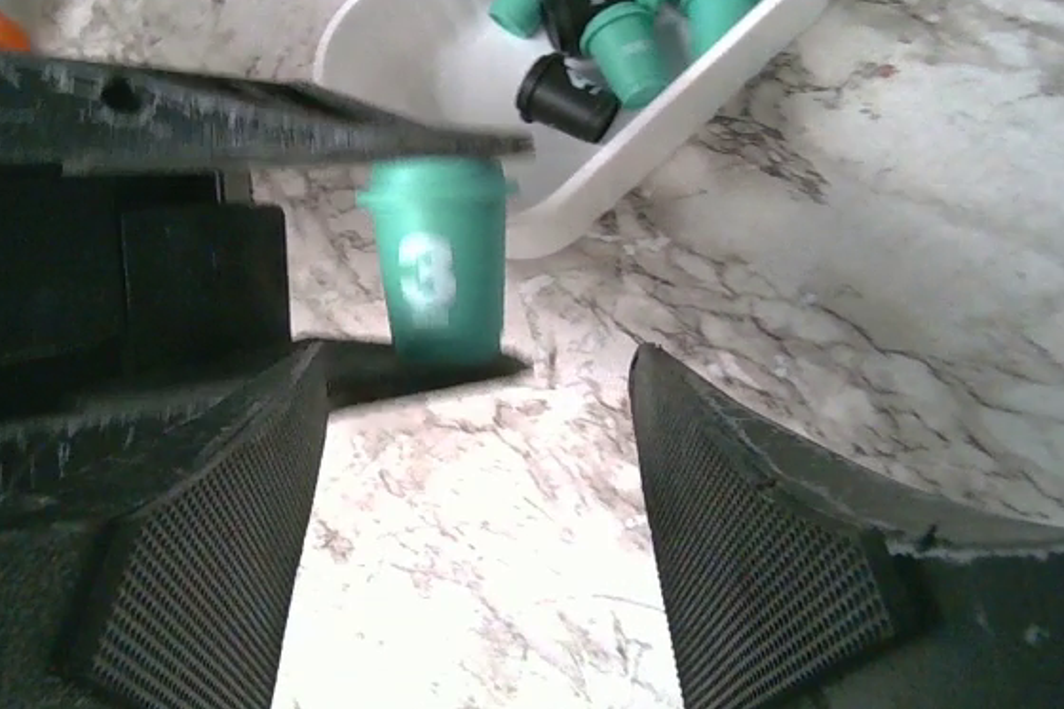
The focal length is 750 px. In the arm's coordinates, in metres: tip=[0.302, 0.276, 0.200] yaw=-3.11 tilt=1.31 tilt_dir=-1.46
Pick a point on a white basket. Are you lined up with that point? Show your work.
White basket: at (413, 46)
Going straight down, the gripper lands at: (487, 391)
Gap right in the picture: about -0.086 m
Gap up in the picture: about 0.232 m
Picture right, in the arm's axes = (cos(yaw), sin(yaw)) = (cos(-3.11), sin(-3.11)) = (-1.000, -0.032)
Picture up, in the arm's axes = (-sin(yaw), cos(yaw)) = (0.032, -1.000)
Move = gap right * picture right + gap up * picture up = -0.086 * (-1.000, -0.032) + 0.232 * (0.032, -1.000) = (0.093, -0.229) m
Goal = tip + move = (0.302, 0.276) + (0.093, -0.229) = (0.395, 0.047) m
Length of the move = sqrt(0.093^2 + (-0.229)^2) = 0.247 m
Lined up (within 0.02 m)? 0.247 >= 0.02, so no
